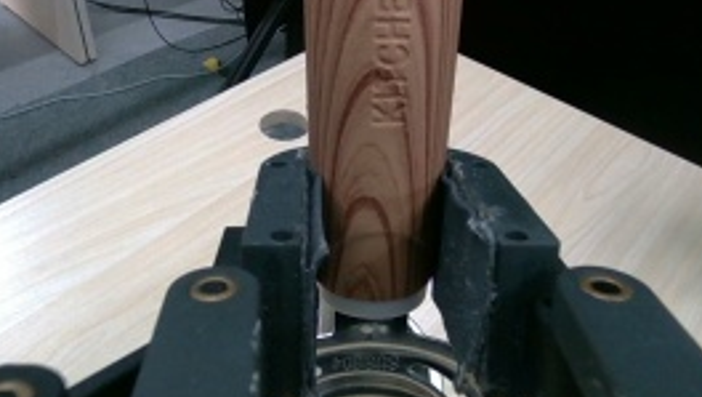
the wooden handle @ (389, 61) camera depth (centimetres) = 8.7
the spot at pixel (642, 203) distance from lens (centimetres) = 54.2
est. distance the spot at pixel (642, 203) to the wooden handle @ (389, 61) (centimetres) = 52.5
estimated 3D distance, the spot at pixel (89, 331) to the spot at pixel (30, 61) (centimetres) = 155.4
